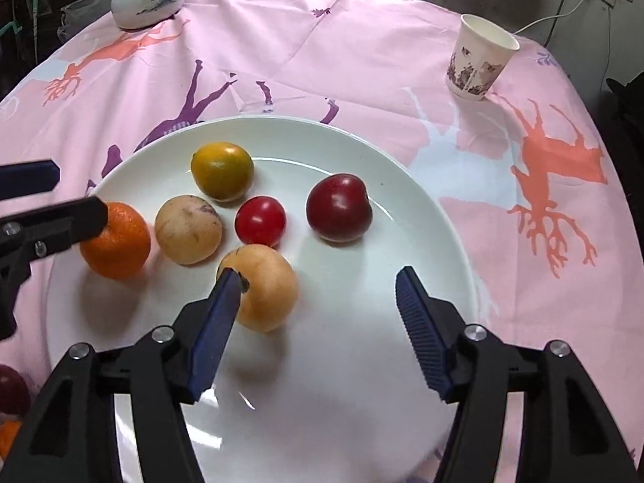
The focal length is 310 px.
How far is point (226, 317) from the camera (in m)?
0.10
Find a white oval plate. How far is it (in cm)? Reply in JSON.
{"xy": [317, 413], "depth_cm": 13.4}
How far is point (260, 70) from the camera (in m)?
0.31
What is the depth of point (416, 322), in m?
0.09
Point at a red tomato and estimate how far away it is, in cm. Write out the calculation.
Position in the image: (261, 219)
Endpoints: (235, 217), (286, 224)
Apparent span = sqrt((286 - 235)**2 + (224 - 217)**2) = 51 px
Physical span ~ 3.1 cm
Distance = focal length * physical span / apparent span = 310 * 3.1 / 51 = 18.8 cm
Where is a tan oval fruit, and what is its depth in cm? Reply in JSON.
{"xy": [272, 293], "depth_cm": 13.7}
